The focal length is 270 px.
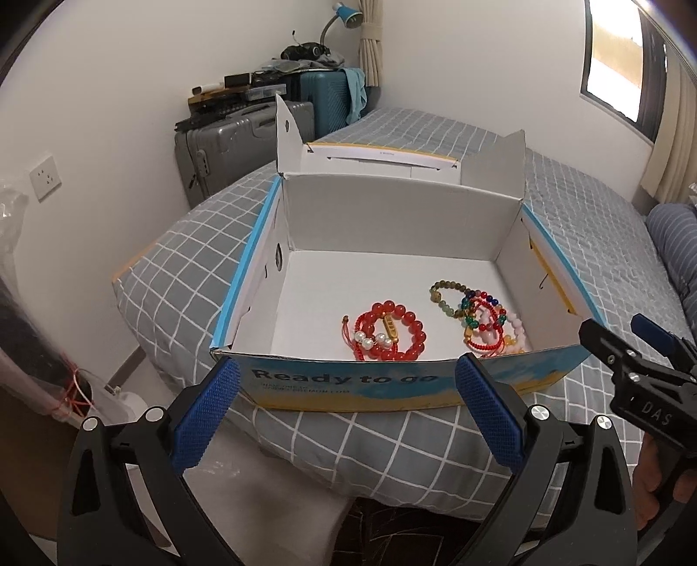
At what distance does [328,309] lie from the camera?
0.312 m

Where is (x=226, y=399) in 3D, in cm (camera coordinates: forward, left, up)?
(9.5, 4.9, -4.7)

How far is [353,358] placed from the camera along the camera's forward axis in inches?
10.63

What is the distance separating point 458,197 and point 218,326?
1.017 feet

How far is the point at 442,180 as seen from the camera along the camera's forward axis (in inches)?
20.31

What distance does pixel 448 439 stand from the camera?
0.213 meters

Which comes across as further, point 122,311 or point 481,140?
point 481,140

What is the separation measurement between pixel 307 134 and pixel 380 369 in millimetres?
925

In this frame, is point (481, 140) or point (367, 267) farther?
point (481, 140)

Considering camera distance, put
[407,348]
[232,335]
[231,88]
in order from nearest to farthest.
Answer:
1. [232,335]
2. [407,348]
3. [231,88]

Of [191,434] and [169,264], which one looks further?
[169,264]

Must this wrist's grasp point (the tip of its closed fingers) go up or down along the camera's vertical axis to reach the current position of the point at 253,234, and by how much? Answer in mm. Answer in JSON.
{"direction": "up", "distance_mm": 79}

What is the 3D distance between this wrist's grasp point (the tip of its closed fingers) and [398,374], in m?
0.050

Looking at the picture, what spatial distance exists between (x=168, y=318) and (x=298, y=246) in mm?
209

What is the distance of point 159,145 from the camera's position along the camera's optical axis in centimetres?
59.0

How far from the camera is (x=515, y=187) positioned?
0.323m

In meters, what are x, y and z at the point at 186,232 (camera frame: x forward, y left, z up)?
(0.396, 0.275, 0.092)

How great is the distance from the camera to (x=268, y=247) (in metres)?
0.251

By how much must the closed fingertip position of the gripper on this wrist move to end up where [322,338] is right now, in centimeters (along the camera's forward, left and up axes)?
(15.5, 2.6, -2.2)

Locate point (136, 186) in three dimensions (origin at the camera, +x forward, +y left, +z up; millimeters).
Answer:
(580, 634, 301)

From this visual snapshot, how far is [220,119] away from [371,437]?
82.9 cm

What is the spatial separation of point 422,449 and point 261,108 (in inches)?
36.58

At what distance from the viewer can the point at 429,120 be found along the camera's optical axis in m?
0.990

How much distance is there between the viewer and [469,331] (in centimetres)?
29.1

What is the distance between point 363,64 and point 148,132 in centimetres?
92.4

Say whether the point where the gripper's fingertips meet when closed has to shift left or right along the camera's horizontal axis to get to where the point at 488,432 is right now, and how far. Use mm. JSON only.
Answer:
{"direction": "right", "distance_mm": 51}

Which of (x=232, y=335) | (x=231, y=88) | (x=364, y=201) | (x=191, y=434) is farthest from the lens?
(x=231, y=88)
